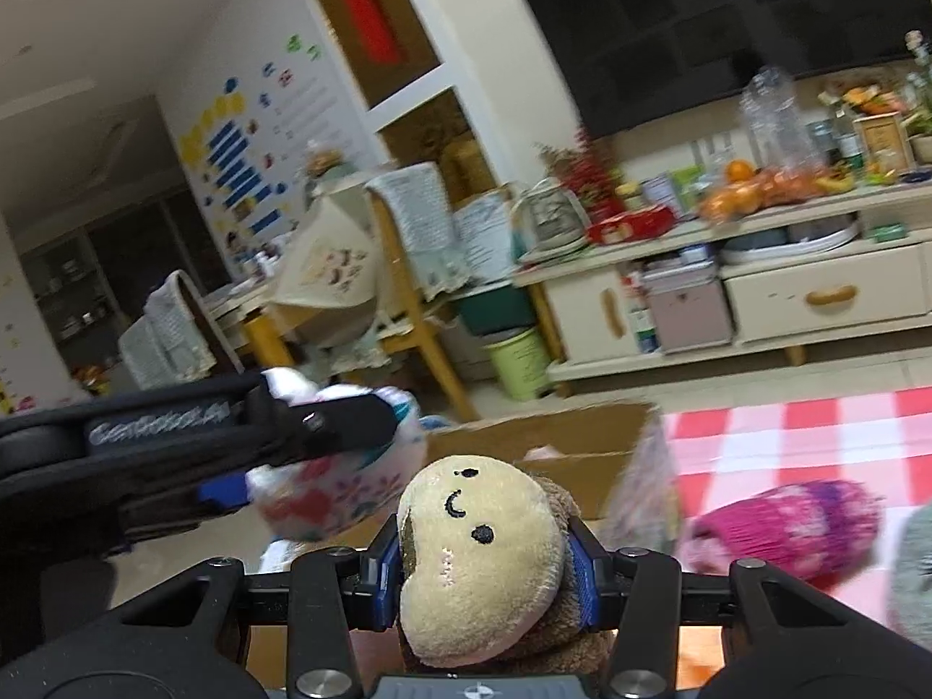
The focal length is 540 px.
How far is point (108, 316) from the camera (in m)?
3.14
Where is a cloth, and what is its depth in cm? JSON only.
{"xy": [412, 191], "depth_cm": 154.9}
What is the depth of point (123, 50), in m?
1.78
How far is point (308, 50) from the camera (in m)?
1.77
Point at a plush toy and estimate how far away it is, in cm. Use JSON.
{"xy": [488, 564], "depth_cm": 9.8}
